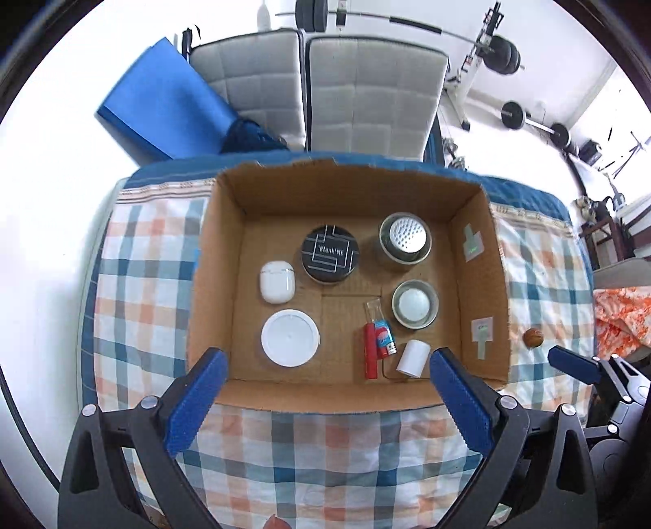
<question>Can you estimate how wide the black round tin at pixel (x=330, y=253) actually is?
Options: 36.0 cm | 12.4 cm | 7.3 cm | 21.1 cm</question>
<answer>7.3 cm</answer>
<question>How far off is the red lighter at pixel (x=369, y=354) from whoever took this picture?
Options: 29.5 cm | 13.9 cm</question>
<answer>29.5 cm</answer>
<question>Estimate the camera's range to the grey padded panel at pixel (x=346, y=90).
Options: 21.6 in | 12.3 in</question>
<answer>21.6 in</answer>
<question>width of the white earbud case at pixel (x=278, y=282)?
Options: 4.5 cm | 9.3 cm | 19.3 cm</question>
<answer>4.5 cm</answer>
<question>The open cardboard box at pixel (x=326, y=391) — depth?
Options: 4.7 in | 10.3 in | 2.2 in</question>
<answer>10.3 in</answer>
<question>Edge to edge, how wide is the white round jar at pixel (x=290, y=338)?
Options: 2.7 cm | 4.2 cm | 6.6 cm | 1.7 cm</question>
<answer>6.6 cm</answer>
